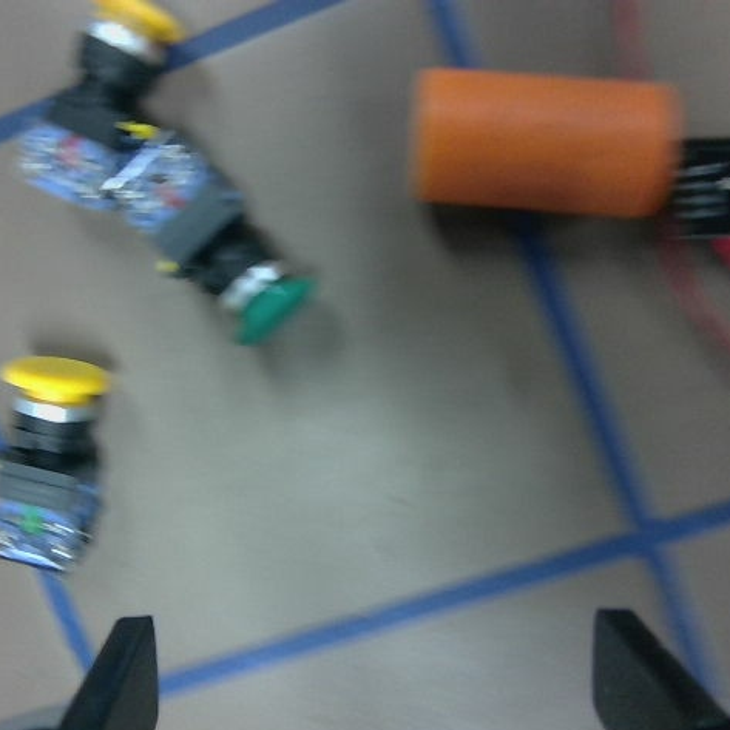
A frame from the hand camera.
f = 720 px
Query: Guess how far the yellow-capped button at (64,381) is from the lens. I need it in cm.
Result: 27.6 cm.
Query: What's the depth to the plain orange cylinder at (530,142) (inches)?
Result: 9.3 in.
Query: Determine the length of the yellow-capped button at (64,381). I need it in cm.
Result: 4.2 cm.
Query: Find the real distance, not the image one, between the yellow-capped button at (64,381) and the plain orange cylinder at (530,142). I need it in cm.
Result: 19.0 cm.
